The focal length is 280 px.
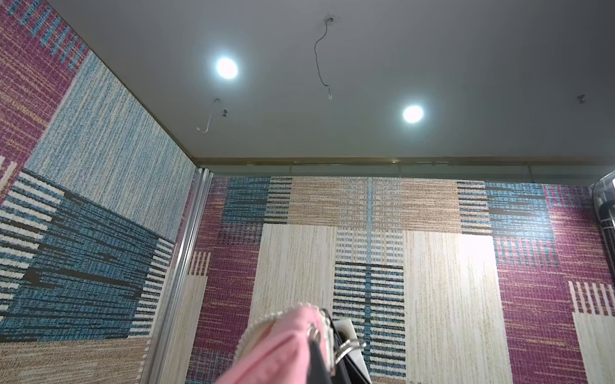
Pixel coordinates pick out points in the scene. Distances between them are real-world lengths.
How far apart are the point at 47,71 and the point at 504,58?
2.060 metres

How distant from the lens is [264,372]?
0.075m

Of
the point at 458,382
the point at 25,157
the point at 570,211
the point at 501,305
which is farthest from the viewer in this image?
the point at 570,211

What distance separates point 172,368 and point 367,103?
1.927 m

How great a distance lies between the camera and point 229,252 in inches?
29.92

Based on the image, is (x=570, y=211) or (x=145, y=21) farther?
(x=145, y=21)

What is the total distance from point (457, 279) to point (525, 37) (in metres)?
1.565

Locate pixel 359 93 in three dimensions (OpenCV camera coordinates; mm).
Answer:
(366, -664, 2039)

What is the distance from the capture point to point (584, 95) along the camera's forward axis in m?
1.843

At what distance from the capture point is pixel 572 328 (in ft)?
1.906

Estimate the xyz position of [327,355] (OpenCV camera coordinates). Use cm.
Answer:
(0.7, 5.4, 10.0)

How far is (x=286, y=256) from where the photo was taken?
72.4cm

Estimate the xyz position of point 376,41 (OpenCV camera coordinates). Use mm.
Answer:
(400, -828, 1673)

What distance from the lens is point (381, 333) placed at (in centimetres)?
62.2

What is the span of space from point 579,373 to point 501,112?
1.923 metres

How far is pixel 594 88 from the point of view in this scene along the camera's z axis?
5.854ft

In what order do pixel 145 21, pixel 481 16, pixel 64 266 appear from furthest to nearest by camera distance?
pixel 145 21
pixel 481 16
pixel 64 266

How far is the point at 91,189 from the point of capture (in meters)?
0.499

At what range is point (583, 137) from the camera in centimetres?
218.2

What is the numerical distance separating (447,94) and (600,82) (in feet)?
2.768

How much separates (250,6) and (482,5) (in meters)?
1.201

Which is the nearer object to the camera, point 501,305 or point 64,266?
point 64,266

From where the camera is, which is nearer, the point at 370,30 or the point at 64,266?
the point at 64,266
